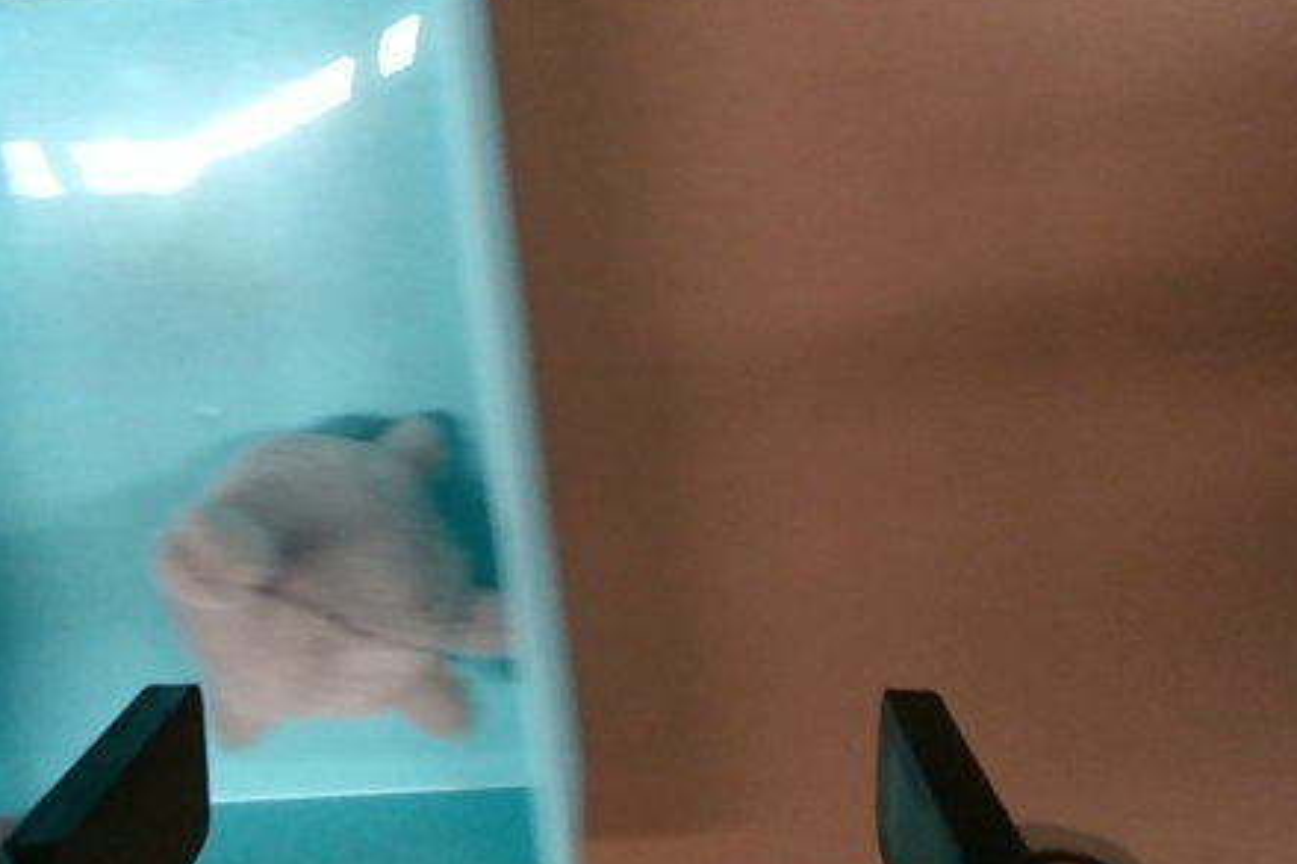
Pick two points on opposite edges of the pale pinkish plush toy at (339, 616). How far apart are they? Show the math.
True span ≈ 9.3 cm
Endpoints: (273, 436), (376, 716)
Apparent span = sqrt((376 - 273)^2 + (716 - 436)^2) = 298 px
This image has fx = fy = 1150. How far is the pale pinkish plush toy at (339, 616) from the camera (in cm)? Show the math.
Depth = focal length * true span / apparent span = 1150 * 9.3 / 298 = 35.9 cm
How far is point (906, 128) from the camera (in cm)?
36.2
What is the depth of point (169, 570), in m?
0.32
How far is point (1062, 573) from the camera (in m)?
0.39
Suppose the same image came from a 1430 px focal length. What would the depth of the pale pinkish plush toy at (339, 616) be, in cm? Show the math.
Depth = focal length * true span / apparent span = 1430 * 9.3 / 298 = 44.6 cm
